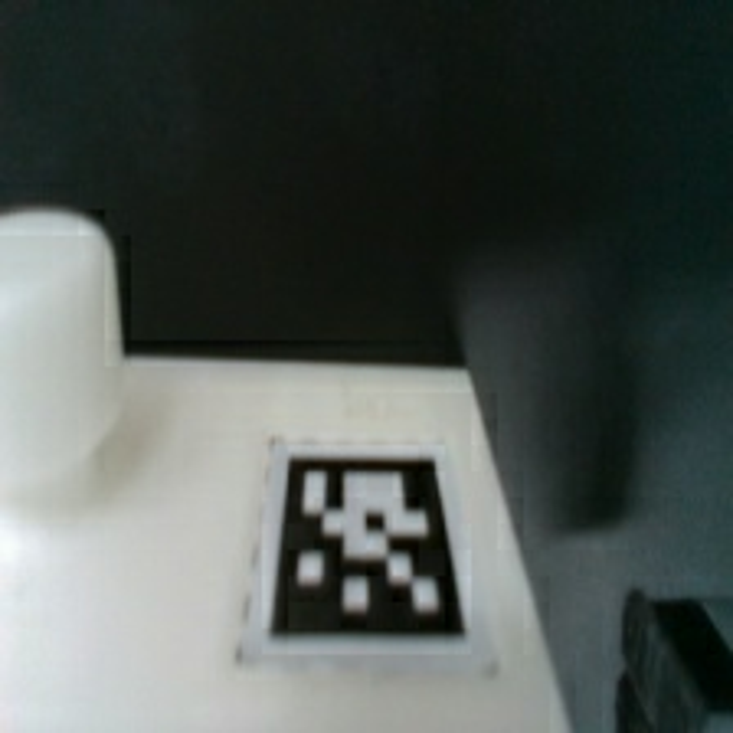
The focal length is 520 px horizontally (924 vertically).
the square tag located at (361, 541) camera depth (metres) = 0.068
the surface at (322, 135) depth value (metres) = 0.076
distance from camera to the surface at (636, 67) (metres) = 0.076
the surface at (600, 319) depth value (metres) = 0.085
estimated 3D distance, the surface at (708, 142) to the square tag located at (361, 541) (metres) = 0.063
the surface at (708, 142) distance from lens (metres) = 0.079
